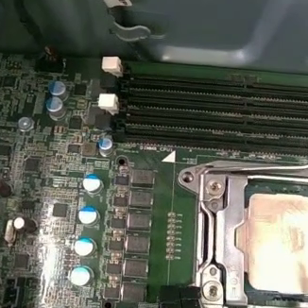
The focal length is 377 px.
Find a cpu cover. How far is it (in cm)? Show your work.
Position in the image: (284, 245)
Edges: (290, 194), (290, 294)
Apparent size = 294 - 194 = 100 px
Physical size ≈ 4.4 cm
Distance = focal length · physical size / apparent size = 377 · 4.4 / 100 = 16.6 cm
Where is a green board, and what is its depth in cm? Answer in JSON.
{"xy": [44, 202], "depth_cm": 17.5}
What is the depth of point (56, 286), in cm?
16.5
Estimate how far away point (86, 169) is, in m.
0.181
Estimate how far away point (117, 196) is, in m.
0.177
